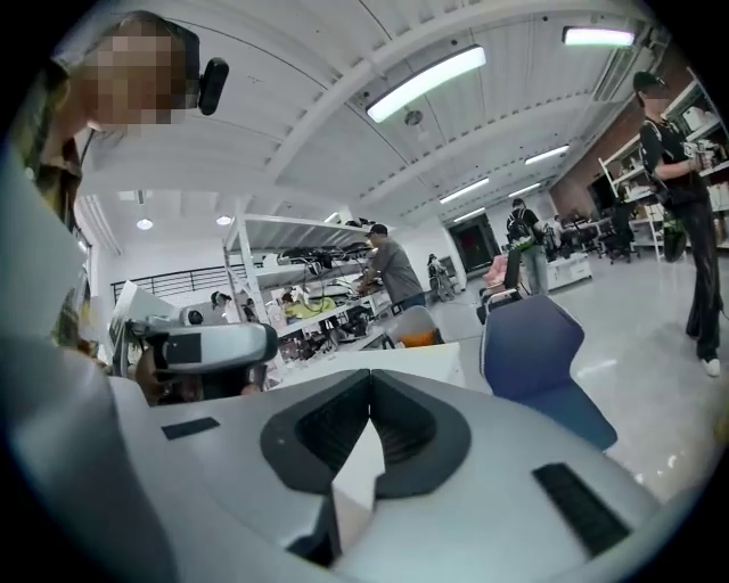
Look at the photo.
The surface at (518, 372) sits 0.52 m from the camera.
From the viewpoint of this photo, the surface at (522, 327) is 0.55 m away.
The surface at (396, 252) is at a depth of 1.69 m.
